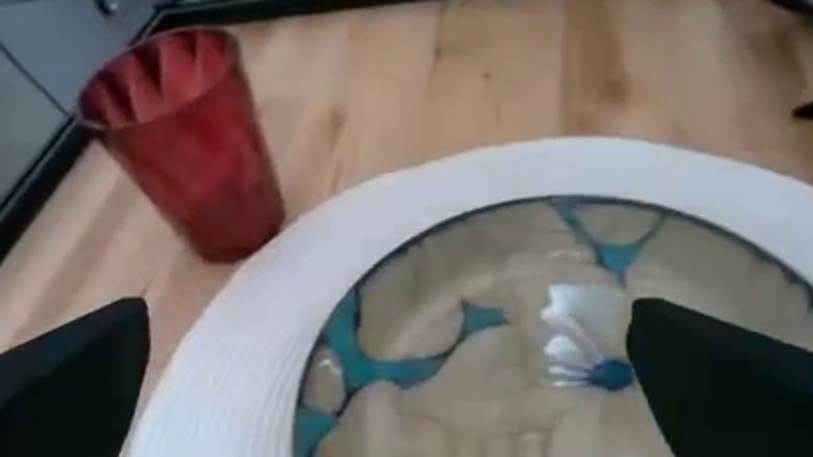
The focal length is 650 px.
Suppose a grasp at the current spot misses the red cup. Seen from the camera, which side of the empty grasp is the red cup on, left or right?
a. left b. right
a
Would cropping away the left half of this picture keep the red cup in view?
a. yes b. no
b
